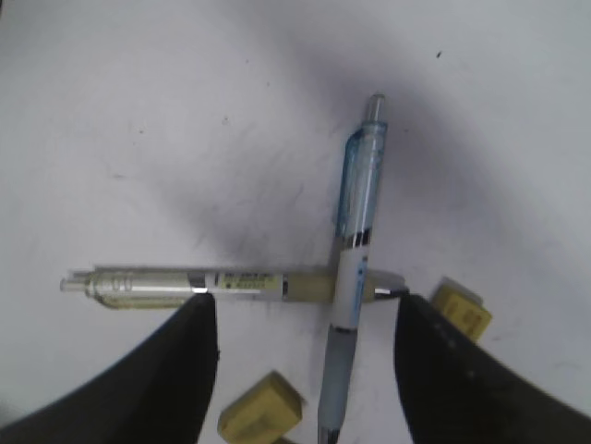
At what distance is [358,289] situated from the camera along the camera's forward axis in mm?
184

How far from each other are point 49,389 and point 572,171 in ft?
0.81

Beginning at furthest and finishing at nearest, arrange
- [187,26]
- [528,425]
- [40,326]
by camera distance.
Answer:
[40,326], [187,26], [528,425]

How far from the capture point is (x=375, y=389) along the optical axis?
0.21 m

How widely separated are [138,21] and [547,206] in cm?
18.5

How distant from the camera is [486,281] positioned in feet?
0.67

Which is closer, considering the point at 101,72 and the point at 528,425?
the point at 528,425

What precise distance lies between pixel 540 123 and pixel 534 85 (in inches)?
0.62

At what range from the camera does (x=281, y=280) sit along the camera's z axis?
195mm

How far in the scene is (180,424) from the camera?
0.293 feet

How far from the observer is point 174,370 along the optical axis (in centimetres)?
8.5

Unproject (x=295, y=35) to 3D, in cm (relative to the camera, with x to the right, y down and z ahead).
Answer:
(0.0, -6.7, 18.0)

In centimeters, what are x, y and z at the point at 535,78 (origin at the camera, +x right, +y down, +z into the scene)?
(9.7, -5.1, 18.6)

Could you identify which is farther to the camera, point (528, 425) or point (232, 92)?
point (232, 92)

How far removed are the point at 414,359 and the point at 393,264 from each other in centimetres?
9.8

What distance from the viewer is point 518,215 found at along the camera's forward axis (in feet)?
0.65

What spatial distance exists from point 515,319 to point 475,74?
0.361 feet

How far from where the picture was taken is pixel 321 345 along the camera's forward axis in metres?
0.21

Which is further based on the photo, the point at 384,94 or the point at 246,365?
the point at 246,365

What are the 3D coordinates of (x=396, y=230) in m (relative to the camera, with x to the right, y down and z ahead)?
(0.044, 0.011, 0.197)

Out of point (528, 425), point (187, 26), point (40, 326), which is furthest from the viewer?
point (40, 326)

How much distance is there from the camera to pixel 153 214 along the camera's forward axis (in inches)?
7.55

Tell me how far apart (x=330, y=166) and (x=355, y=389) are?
0.10 meters
